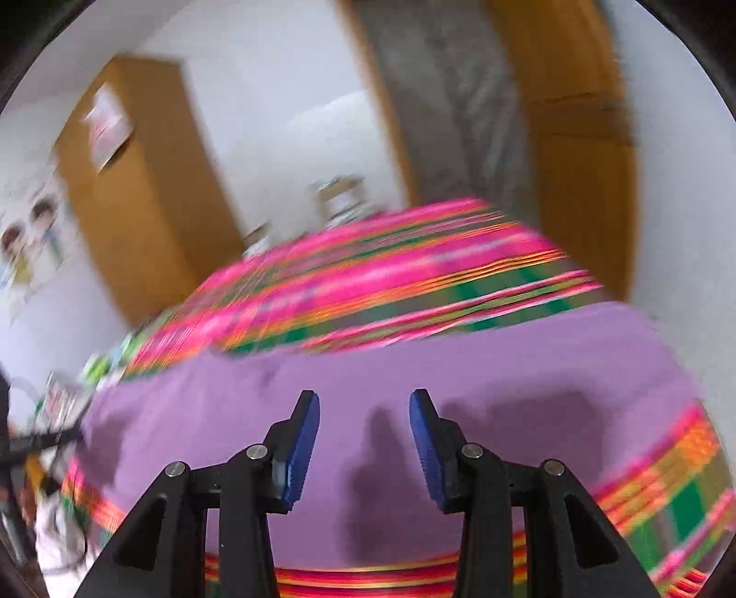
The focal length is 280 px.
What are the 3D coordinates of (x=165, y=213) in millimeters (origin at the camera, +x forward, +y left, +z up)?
(939, 863, 470)

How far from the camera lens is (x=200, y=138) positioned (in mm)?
1153

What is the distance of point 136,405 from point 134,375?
0.176 m

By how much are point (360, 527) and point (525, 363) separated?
155 millimetres

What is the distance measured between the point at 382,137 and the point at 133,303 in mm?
1574

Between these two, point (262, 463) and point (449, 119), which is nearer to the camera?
point (262, 463)

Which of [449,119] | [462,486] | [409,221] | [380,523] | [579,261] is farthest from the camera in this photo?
[449,119]

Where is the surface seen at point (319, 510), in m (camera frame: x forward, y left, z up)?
(0.143, 0.027, -0.115)

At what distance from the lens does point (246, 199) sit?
4.592 feet

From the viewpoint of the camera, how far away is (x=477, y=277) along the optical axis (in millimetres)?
309

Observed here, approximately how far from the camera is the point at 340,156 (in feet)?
3.973

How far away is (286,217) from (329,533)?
1.534 metres

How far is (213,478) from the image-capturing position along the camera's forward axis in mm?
64

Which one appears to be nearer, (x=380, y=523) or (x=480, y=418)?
(x=380, y=523)

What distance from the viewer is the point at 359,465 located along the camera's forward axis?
0.525 feet

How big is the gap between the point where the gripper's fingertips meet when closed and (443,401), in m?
0.075

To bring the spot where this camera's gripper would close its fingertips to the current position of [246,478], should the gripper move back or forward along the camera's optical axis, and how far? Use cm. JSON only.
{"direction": "back", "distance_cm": 6.7}

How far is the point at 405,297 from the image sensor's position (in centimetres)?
32.1

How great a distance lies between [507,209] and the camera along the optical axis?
5.041ft

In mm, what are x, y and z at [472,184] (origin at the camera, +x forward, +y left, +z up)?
(1474, -651, 828)

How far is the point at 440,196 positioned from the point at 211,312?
57.66 inches

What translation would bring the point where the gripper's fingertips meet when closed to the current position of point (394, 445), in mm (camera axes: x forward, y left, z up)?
(36, -18, -41)

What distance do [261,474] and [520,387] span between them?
0.166 m

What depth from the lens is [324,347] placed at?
290 millimetres

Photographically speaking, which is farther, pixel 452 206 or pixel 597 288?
pixel 452 206

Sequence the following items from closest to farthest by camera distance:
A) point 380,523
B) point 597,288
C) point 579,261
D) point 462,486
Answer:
point 462,486, point 380,523, point 597,288, point 579,261

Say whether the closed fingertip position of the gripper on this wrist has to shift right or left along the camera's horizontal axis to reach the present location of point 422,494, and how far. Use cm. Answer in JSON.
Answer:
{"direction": "right", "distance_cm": 3.1}
